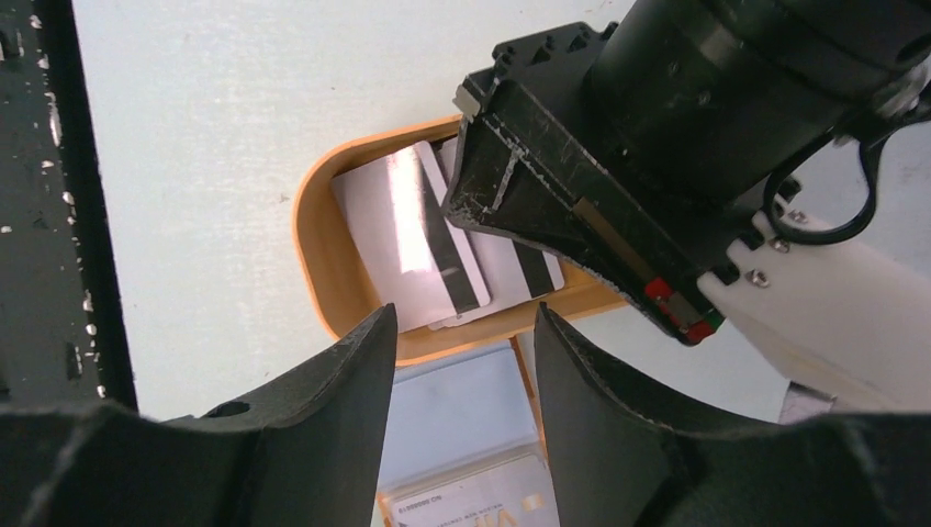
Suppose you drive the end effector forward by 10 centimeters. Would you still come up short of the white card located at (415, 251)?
no

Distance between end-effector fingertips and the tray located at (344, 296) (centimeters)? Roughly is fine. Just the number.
11

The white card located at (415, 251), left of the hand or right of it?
left

